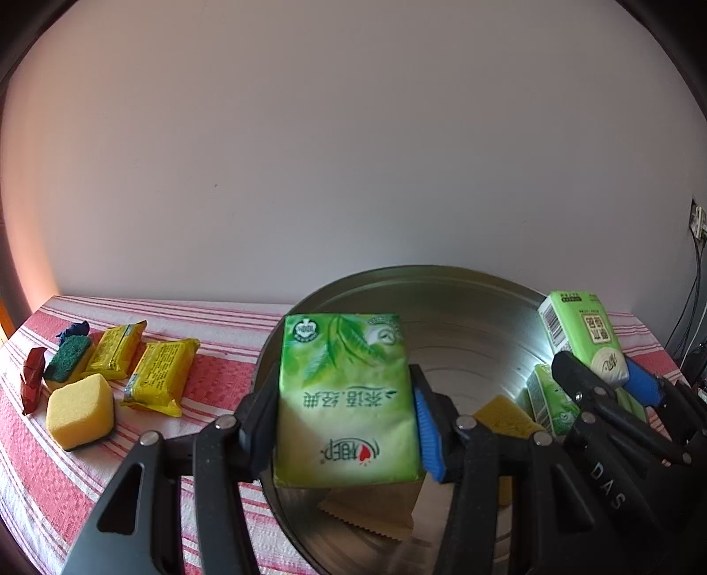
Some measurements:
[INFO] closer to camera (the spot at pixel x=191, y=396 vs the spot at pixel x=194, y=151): The spot at pixel x=191, y=396.
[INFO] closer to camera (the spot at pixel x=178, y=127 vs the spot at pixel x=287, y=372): The spot at pixel x=287, y=372.
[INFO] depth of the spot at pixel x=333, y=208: 252 millimeters.
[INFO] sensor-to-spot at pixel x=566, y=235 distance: 242 millimeters.
